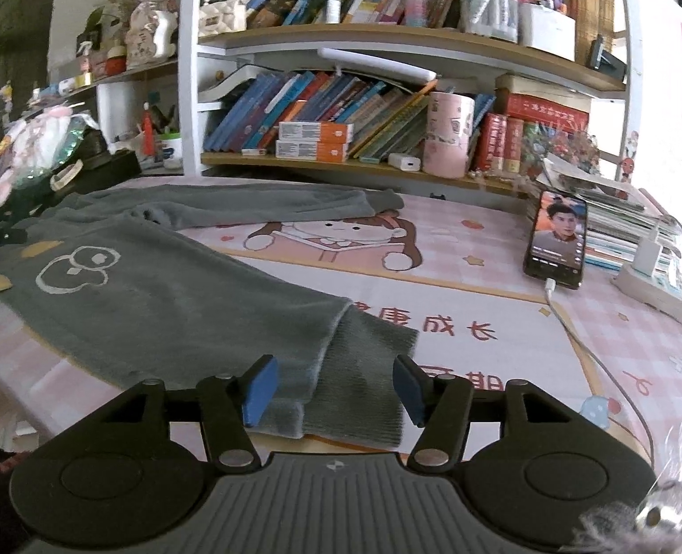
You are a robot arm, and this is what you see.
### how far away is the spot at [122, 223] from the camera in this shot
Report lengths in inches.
14.0in

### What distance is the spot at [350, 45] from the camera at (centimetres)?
59.2cm

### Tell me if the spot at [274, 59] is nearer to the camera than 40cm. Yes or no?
No

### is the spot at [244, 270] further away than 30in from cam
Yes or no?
No

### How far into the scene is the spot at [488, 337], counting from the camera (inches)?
9.7in

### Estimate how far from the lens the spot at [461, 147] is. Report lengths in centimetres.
55.5cm

